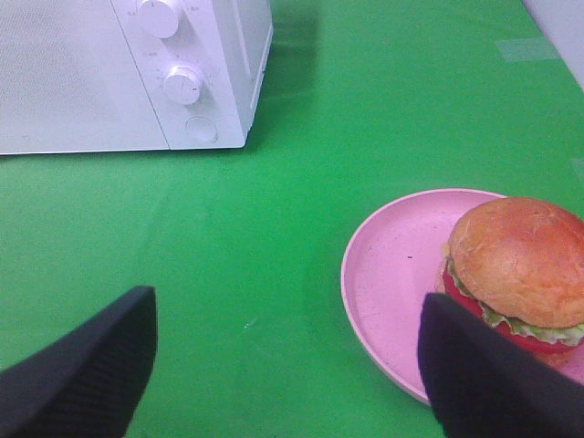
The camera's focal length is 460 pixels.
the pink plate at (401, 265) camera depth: 0.41 meters
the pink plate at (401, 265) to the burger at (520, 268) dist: 0.13 meters
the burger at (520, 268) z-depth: 0.29 meters
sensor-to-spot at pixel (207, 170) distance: 0.53 meters
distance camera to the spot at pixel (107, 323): 0.09 meters
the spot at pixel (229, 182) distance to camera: 0.51 meters
